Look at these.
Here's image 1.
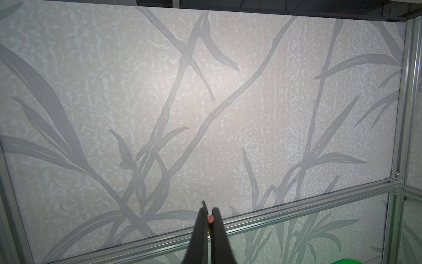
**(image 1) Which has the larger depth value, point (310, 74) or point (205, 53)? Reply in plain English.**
Point (310, 74) is deeper.

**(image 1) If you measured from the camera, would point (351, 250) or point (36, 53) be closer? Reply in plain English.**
Point (36, 53) is closest.

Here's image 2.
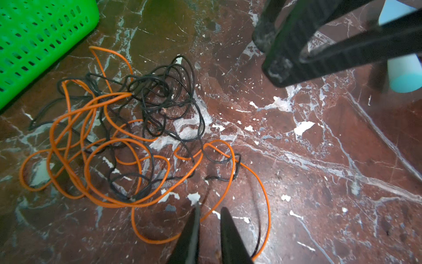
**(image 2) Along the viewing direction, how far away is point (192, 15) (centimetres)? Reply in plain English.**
It's roughly 20.6 cm from the lens.

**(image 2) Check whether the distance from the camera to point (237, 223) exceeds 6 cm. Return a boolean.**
True

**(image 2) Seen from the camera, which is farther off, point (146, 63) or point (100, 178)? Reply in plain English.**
Point (146, 63), it's more distant.

